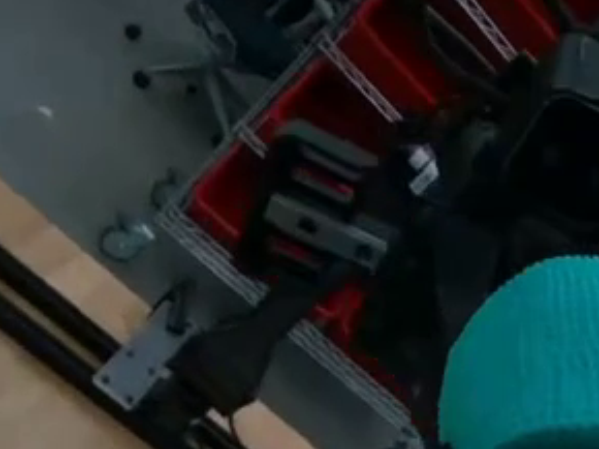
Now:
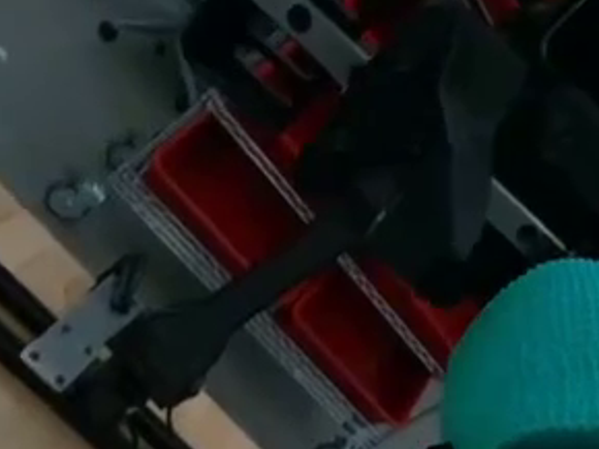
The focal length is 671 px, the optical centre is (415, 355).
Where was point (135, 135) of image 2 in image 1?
[176, 174]
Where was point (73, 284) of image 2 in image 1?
[132, 313]
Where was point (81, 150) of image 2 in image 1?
[129, 193]
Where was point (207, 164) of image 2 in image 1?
[246, 192]
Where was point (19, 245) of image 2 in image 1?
[82, 282]
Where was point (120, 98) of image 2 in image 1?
[160, 140]
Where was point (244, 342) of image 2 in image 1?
[299, 359]
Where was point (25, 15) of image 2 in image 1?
[67, 75]
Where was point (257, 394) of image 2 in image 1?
[315, 407]
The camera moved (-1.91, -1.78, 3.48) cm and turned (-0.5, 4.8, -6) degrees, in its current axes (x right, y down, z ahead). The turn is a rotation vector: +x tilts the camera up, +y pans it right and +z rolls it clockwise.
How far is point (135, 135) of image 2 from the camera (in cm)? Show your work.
In image 1: (176, 174)
Lens distortion: small
Without the rotation = (176, 174) rotated by (0.5, -4.8, 6) degrees = (132, 134)
Parallax in x = 132 - 135 = -3 px, too small to triangulate
Estimated depth ≈ 236.8 cm
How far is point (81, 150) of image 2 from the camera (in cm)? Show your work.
In image 1: (129, 193)
Lens distortion: small
Without the rotation = (129, 193) rotated by (0.5, -4.8, 6) degrees = (79, 147)
Parallax in y = 147 - 150 = -3 px, too small to triangulate
Estimated depth ≈ 208.8 cm
